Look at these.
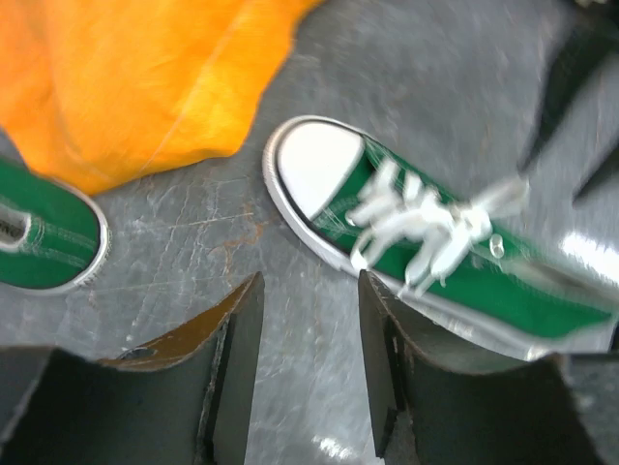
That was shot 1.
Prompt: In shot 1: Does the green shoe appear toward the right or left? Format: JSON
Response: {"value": "left"}

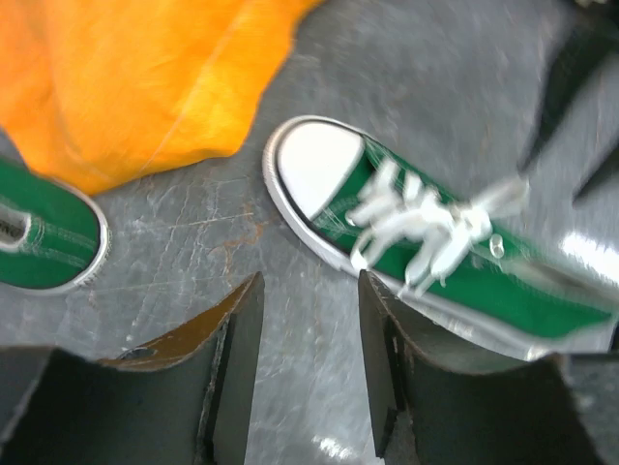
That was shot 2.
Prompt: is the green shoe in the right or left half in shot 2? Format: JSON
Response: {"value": "left"}

